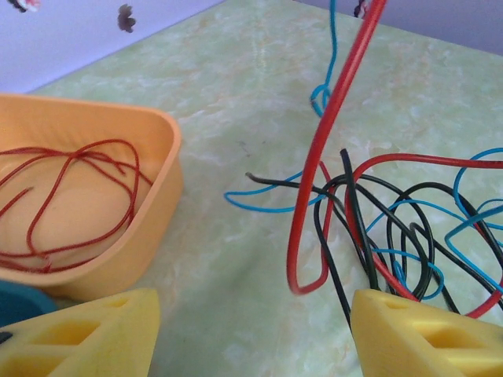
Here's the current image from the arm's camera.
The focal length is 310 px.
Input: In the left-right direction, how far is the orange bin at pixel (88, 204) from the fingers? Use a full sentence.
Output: To line the gripper up with the orange bin, it needs to move 15.5cm to the left.
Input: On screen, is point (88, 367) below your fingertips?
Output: Yes.
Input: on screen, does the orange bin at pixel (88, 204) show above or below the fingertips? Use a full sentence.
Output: In the photo, the orange bin at pixel (88, 204) is above the fingertips.
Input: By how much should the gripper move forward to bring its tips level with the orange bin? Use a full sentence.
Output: The fingertips would come level with the orange bin after a forward move of 16.9cm.
